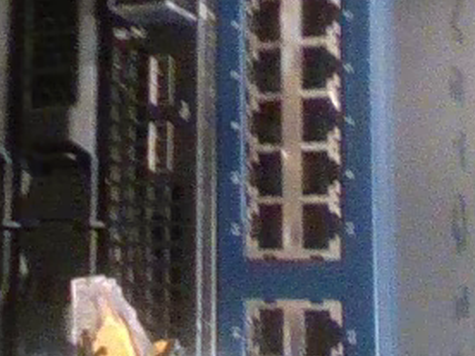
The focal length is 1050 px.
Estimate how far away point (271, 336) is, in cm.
27.3
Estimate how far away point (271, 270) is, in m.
0.275
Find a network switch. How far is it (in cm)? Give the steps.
Pixel: (315, 95)
Edges: (245, 95), (341, 95)
Size in pixels = 341 - 245 = 96 px
Real size ≈ 2.6 cm
Distance = focal length × real size / size in pixels = 1050 × 2.6 / 96 = 28.4 cm
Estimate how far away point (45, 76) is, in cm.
30.1
